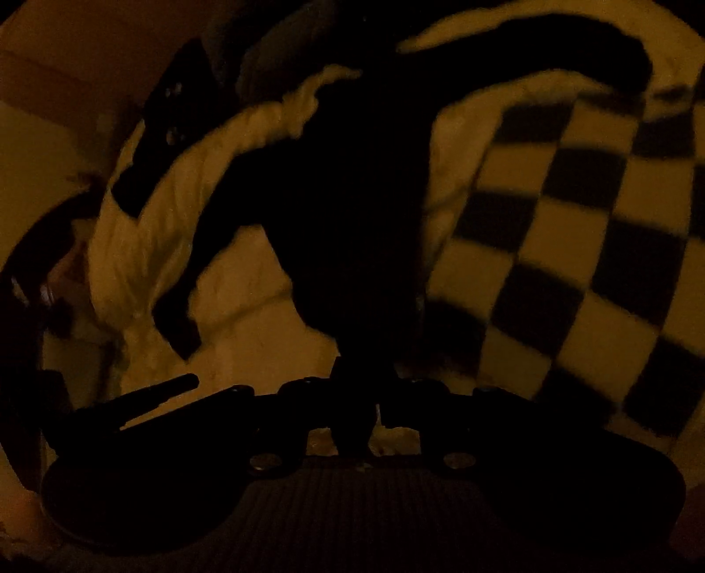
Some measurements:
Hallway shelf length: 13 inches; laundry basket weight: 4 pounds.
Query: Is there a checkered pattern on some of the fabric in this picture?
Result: Yes, there is.
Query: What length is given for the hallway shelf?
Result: 13 inches
Query: Quick check: how far is the sleeve-like strip at (185, 318) from the spot at pixel (515, 98)?
Result: roughly 658 mm
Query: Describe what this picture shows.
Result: In a dimly lit room, a dark garment with its sleeves spread lies on pale bedding beside a checkered cloth, with a dark gripper along the bottom edge.
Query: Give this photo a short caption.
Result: Dark garment on a dimly lit bed
